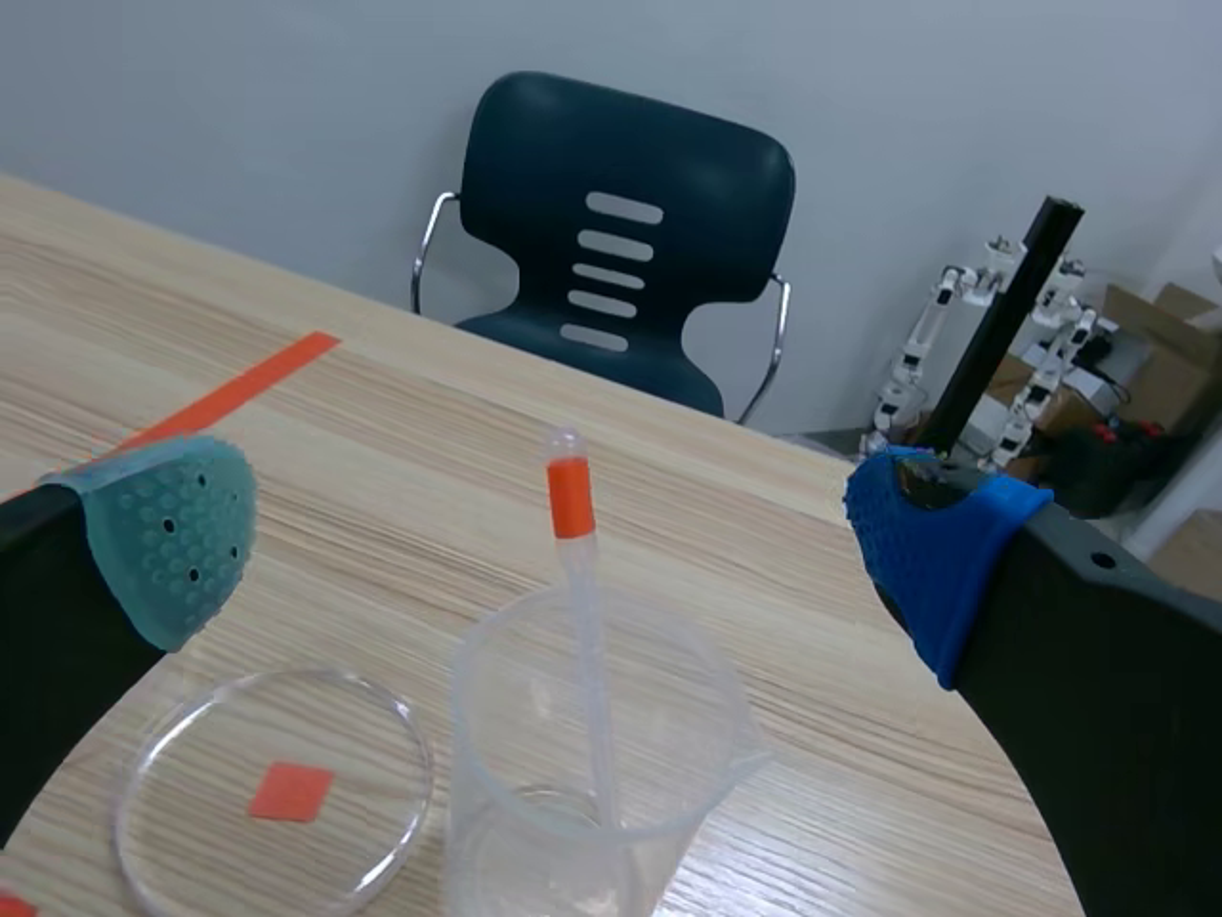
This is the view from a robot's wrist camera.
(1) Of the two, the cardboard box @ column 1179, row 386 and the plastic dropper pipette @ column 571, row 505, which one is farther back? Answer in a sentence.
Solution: The cardboard box is further.
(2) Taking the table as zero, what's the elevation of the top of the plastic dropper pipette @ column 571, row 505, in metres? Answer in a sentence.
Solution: Its top is 0.129 m up.
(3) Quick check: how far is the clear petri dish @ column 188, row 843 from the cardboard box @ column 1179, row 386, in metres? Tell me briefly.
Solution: Roughly 2.222 m in a straight line.
